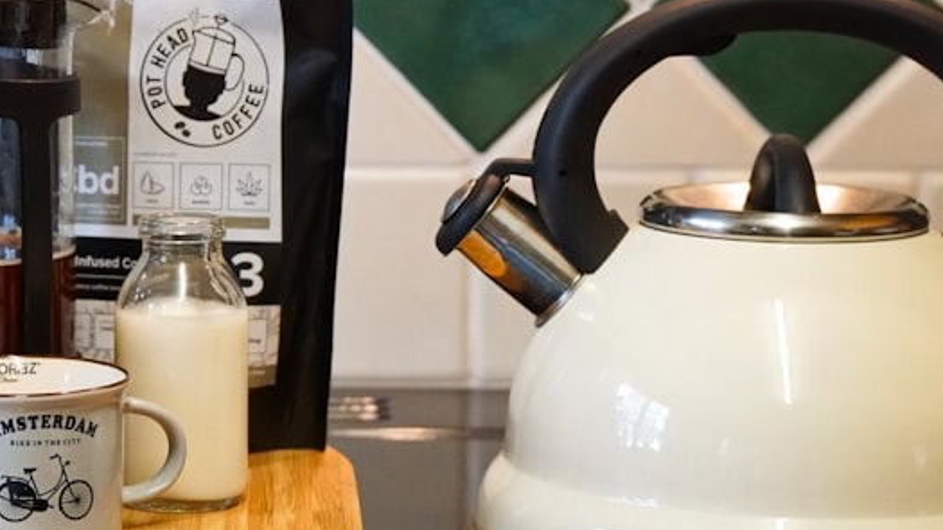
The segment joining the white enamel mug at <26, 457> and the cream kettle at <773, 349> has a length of 26.6 cm.
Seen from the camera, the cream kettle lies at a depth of 108.9 cm.
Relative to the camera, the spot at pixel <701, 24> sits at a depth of 114.2 cm.
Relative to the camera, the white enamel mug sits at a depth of 110.5 cm.
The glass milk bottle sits 120.8 cm from the camera.
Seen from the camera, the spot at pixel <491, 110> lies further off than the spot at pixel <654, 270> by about 34.6 cm.
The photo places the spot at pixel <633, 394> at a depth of 110.2 cm.
